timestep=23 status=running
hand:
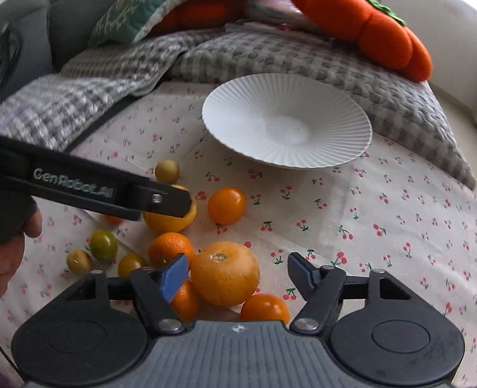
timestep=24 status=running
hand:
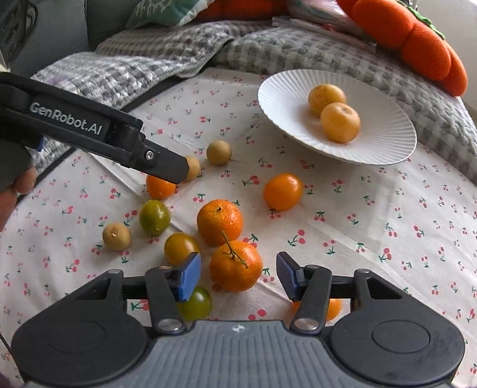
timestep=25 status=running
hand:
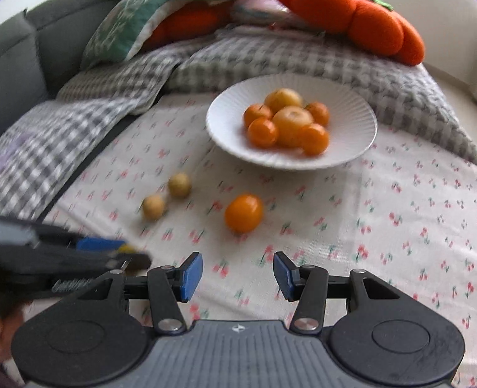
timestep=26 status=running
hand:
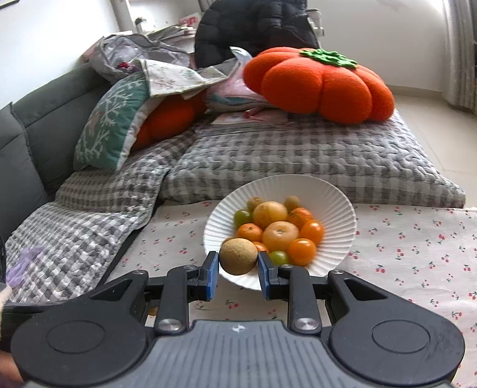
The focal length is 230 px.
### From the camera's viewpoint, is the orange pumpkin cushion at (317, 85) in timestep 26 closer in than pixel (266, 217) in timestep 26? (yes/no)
No

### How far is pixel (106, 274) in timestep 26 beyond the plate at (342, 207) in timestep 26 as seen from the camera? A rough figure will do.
The difference in camera distance, pixel (106, 274) in timestep 26 minus the plate at (342, 207) in timestep 26, is 2 inches.

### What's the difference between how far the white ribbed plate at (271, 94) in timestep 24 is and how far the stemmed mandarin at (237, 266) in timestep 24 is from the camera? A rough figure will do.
Along the optical axis, the white ribbed plate at (271, 94) in timestep 24 is offset behind the stemmed mandarin at (237, 266) in timestep 24 by 5 inches.

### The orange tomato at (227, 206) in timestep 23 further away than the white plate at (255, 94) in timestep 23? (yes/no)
No

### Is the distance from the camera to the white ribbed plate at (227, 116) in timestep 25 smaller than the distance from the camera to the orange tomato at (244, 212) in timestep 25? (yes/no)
No

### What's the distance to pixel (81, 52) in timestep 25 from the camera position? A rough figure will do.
Measured from the camera, pixel (81, 52) in timestep 25 is 22 inches away.

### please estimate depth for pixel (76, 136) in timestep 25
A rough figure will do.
From where the picture was taken, pixel (76, 136) in timestep 25 is about 12 inches away.

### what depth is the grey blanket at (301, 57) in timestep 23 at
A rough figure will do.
The camera sees the grey blanket at (301, 57) in timestep 23 at a depth of 13 inches.

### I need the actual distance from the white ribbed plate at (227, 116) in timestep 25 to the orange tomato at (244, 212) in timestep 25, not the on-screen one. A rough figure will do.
The 3D distance between the white ribbed plate at (227, 116) in timestep 25 and the orange tomato at (244, 212) in timestep 25 comes to 6 inches.

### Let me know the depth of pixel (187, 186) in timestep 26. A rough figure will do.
Pixel (187, 186) in timestep 26 has a depth from the camera of 18 inches.

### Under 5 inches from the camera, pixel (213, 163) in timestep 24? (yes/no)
No

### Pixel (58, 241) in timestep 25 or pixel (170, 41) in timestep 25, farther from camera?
Ranking pixel (58, 241) in timestep 25 and pixel (170, 41) in timestep 25 by depth, the farther comes out as pixel (170, 41) in timestep 25.

